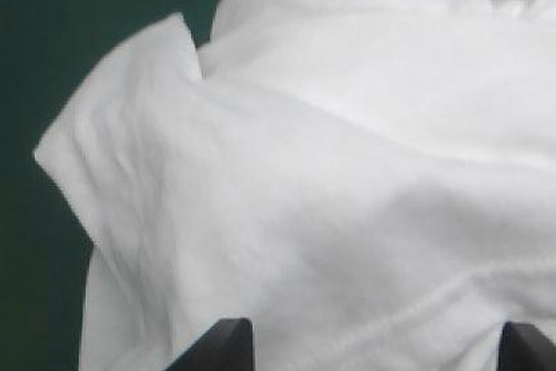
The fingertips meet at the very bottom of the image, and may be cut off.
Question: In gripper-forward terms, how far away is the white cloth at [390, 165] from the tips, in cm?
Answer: 5.3 cm ahead.

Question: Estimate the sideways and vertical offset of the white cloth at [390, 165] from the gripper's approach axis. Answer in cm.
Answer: Go 0.4 cm to the right and 2.2 cm up.

